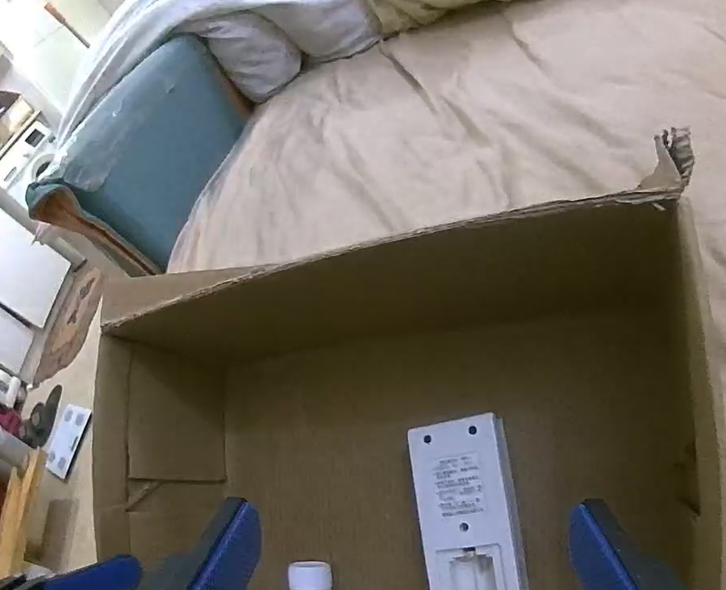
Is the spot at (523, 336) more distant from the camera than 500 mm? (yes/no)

no

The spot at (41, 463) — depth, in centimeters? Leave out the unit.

126.4

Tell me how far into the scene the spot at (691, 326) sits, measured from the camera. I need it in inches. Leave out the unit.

4.9

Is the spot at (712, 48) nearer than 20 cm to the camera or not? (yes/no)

no

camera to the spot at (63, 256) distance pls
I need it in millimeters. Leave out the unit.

2556

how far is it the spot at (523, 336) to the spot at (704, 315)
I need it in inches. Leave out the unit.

5.0

